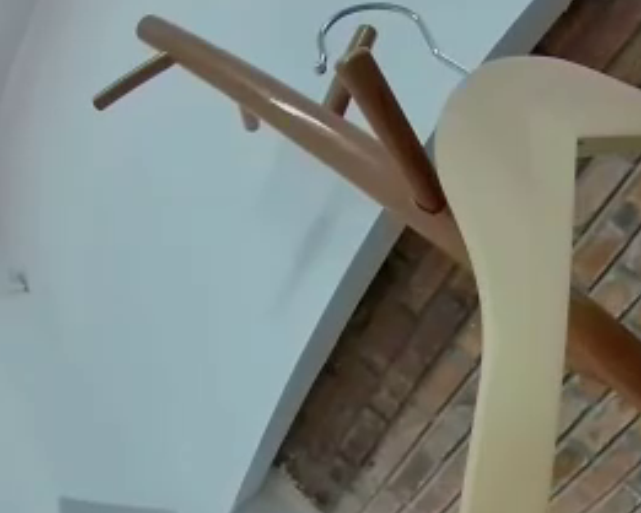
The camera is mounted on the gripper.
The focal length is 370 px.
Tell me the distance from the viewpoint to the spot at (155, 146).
66.5 cm
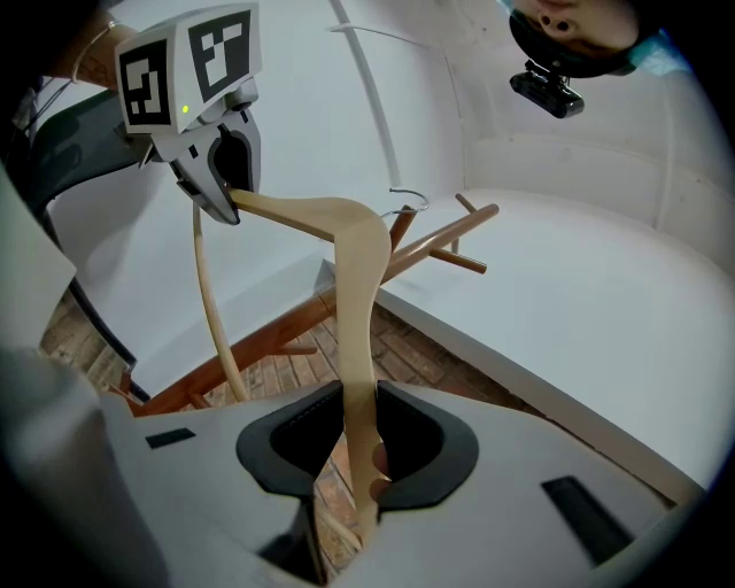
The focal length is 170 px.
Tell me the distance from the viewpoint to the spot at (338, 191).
88.3 cm
